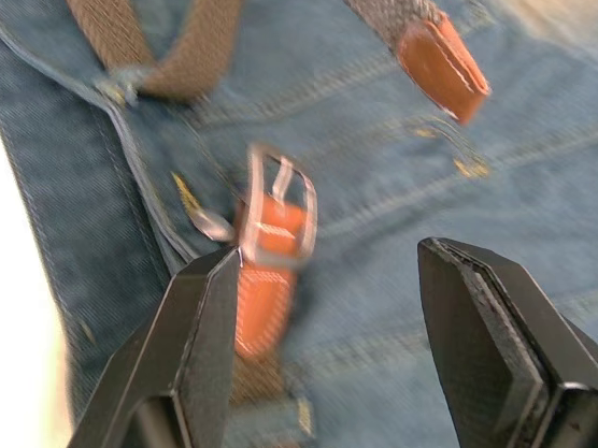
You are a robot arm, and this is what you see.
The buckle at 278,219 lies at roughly 16.9 centimeters from the camera.
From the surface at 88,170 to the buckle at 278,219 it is 8.7 centimeters.
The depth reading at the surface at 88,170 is 18.4 centimeters.
